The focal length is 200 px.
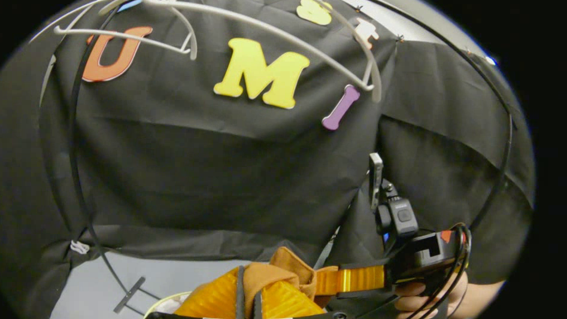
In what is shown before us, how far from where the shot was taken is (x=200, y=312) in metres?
0.056

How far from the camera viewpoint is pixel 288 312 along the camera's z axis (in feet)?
0.213

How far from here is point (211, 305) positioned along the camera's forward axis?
6.5cm

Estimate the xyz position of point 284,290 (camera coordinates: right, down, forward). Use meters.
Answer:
(0.004, 0.085, 0.087)

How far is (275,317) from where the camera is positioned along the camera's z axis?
0.196 ft

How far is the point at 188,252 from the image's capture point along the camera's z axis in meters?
0.716

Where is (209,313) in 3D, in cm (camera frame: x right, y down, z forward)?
(-3.2, 8.2, 5.7)

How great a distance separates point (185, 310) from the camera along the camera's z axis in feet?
0.180

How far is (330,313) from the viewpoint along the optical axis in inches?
2.29

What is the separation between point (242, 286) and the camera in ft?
0.290

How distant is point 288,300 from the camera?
0.076 m

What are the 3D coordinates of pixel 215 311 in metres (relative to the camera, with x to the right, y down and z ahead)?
(-0.029, 0.082, 0.060)
